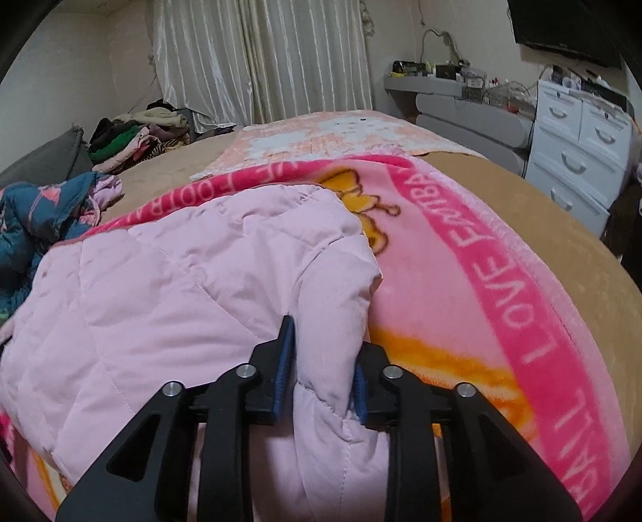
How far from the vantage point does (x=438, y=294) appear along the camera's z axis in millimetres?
180

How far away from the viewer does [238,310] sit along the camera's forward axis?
0.143 m

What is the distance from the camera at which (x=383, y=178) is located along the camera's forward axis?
341 mm

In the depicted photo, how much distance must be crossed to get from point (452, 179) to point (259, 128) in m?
1.082

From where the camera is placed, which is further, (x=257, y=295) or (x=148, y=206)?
(x=148, y=206)

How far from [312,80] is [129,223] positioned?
234.7 centimetres

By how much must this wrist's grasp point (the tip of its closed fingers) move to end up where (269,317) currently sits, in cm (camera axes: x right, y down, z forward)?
(-3.0, -0.5, 0.9)

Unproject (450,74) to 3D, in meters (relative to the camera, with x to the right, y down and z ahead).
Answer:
(1.074, -1.555, 1.352)

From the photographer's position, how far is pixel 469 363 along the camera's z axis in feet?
0.431

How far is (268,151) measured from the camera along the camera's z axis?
0.625 metres

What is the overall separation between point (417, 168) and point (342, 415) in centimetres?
37.5

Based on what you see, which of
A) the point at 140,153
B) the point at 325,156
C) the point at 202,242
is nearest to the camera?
the point at 202,242

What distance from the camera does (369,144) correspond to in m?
0.548

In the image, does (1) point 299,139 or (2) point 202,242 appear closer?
(2) point 202,242

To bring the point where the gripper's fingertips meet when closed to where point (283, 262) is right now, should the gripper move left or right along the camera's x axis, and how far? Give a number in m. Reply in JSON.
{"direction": "left", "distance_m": 0.023}

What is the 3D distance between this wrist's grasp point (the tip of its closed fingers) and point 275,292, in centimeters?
3.6

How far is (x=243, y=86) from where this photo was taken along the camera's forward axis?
1840 millimetres

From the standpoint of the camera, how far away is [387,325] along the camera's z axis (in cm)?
16.9

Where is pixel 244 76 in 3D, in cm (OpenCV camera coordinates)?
(-70.8, -178.1, 177.4)

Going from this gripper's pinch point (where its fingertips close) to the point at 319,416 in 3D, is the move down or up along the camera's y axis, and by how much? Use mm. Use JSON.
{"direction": "down", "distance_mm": 18}

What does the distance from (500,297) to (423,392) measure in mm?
154

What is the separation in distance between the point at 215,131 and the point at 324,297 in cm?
246.4

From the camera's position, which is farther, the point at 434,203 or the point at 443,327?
the point at 434,203

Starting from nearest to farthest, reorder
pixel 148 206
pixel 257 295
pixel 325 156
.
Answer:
pixel 257 295 → pixel 148 206 → pixel 325 156

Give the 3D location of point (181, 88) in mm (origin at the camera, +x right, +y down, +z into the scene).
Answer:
(-1385, -1763, 1727)

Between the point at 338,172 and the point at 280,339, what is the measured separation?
328 millimetres

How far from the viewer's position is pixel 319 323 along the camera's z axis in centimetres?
10.2
